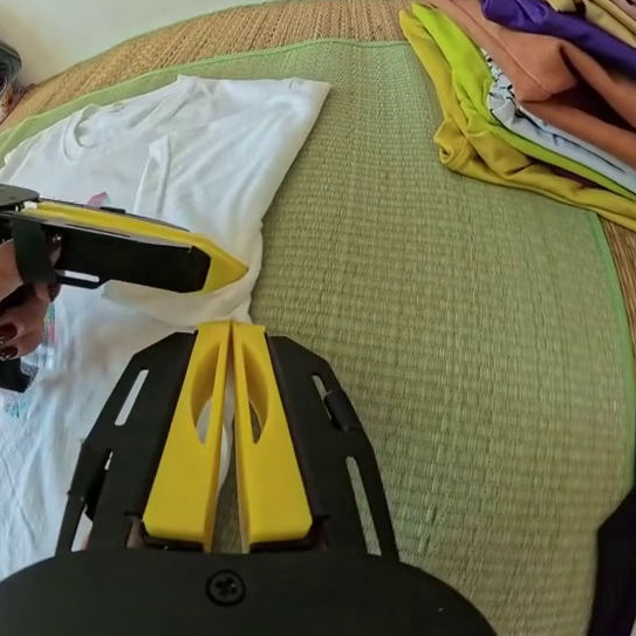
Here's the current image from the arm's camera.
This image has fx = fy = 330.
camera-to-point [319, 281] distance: 20 cm
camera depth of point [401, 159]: 24 cm
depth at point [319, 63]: 31 cm
